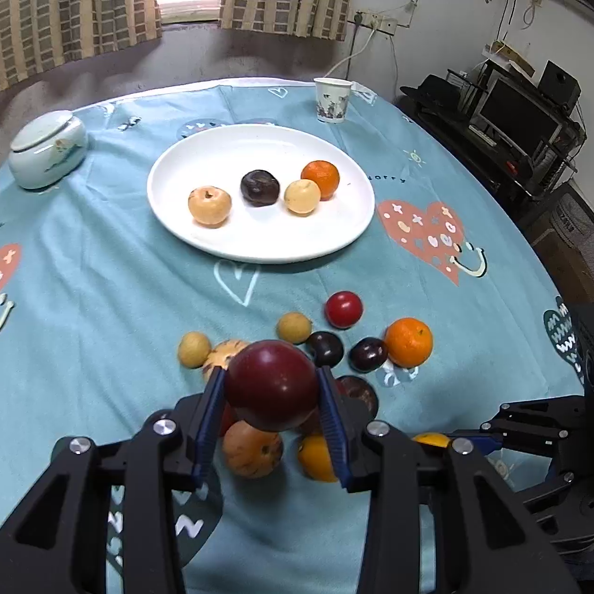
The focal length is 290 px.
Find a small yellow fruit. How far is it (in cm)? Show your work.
Position in the image: (294, 328)
Edge pixels: (278, 321), (310, 334)
Apparent size = sqrt((310 - 278)**2 + (334 - 321)**2) = 35 px
Physical size ~ 2.7 cm
Distance = focal length * physical size / apparent size = 290 * 2.7 / 35 = 22.4 cm
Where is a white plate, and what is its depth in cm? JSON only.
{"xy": [218, 156], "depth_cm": 34.2}
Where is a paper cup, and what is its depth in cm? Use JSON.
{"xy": [334, 92], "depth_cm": 40.3}
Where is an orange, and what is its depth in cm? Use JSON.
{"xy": [318, 171], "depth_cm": 29.6}
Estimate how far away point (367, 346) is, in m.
0.218
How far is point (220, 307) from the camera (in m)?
0.241
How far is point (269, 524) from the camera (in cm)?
15.7
